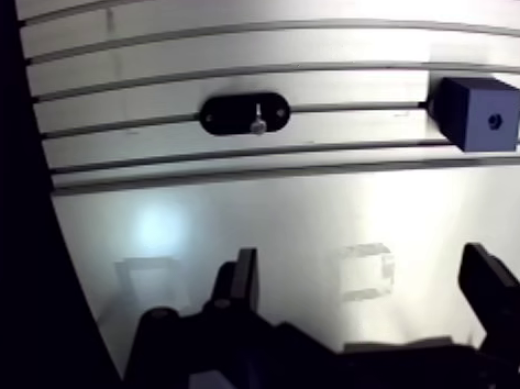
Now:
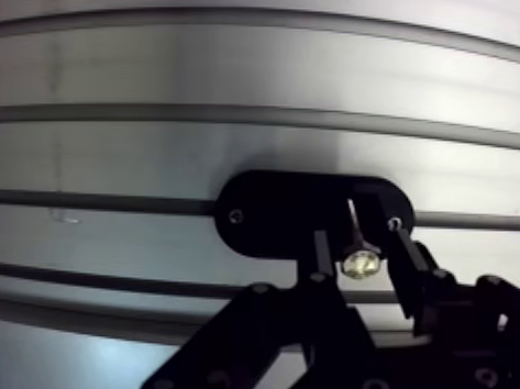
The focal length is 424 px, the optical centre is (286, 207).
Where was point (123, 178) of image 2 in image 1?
[157, 109]
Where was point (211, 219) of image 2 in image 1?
[198, 121]
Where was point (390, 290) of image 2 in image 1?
[291, 146]
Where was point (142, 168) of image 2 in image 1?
[165, 103]
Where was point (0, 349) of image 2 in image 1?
[94, 213]
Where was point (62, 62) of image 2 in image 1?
[120, 60]
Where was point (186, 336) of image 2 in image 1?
[194, 181]
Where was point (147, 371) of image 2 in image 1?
[176, 204]
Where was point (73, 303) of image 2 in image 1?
[135, 176]
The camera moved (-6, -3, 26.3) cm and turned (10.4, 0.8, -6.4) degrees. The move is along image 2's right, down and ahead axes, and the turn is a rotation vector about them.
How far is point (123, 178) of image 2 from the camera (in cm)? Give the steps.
In image 1: (157, 109)
Lens distortion: too large to triangulate
Depth by eye: about 21.3 cm
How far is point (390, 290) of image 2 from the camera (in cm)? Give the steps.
In image 1: (291, 146)
Lens distortion: small
Corrected for the turn = (291, 146) rotated by (-10.4, -0.8, 6.4) degrees = (287, 224)
Shift in x = 287 - 390 = -103 px
Pixels from centre = 287 - 286 = 1 px
Depth = (focal length * move right - pixels from centre * move ahead) / shift = (424 * (-6) - 1 * 26.3) / (-103) = (-2544 - 26.3) / (-103) = -2570.3 / (-103) = 25.0 cm
